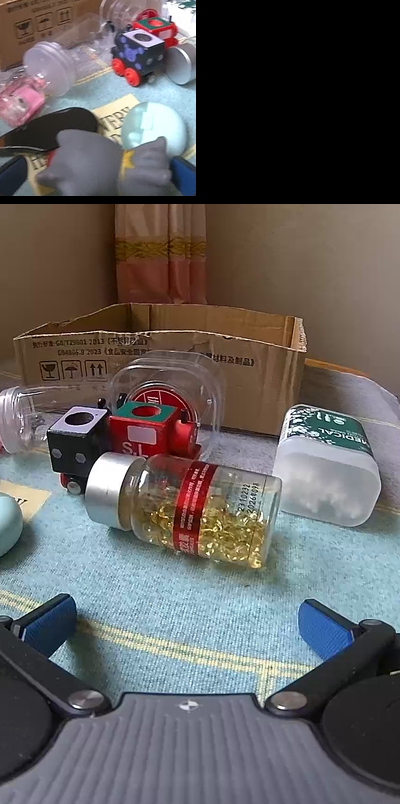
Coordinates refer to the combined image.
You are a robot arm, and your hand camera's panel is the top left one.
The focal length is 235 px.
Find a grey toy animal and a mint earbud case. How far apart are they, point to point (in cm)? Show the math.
Grey toy animal: pixel (102, 171), depth ≈ 11.9 cm
Mint earbud case: pixel (155, 130), depth ≈ 16.3 cm
Difference across the image ≈ 4.1 cm
Depth difference = 16.3 - 11.9 = 4.4 cm
Total distance = √(difference across the image² + depth difference²) = √(4.1² + 4.4²) = 6.0 cm
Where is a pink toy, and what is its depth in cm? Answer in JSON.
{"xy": [20, 102], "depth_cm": 18.2}
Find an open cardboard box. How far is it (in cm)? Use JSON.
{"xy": [64, 4], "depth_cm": 23.6}
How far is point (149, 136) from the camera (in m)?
0.159
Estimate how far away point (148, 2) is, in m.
0.237
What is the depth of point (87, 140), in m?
0.130
